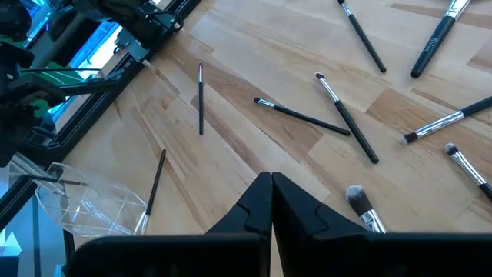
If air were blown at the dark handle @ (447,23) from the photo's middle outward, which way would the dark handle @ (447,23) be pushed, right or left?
Right

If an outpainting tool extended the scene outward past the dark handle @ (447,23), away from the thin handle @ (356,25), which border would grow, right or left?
Right

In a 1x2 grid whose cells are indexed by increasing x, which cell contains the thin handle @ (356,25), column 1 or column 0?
Column 1

